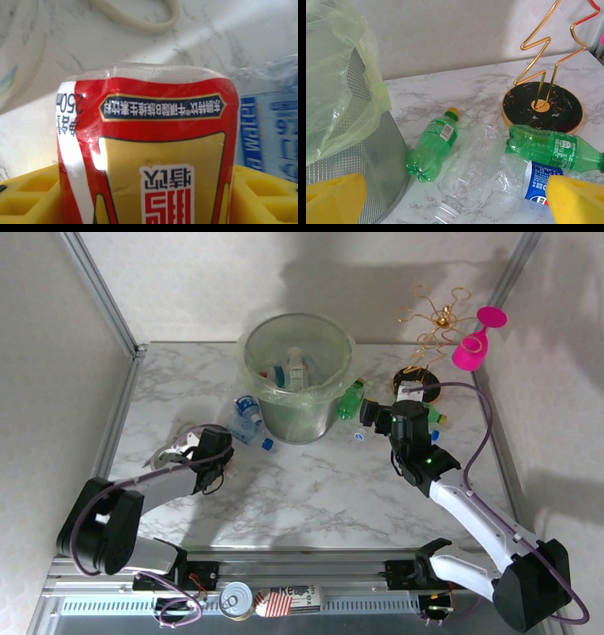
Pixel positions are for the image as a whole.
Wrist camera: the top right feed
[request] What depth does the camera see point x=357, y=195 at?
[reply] 8.6 cm
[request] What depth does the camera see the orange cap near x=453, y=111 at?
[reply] 38.6 cm
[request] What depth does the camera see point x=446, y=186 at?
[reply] 30.3 cm
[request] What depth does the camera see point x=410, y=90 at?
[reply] 50.5 cm
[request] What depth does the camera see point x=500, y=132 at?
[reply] 37.1 cm
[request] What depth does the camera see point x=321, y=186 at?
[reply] 7.5 cm
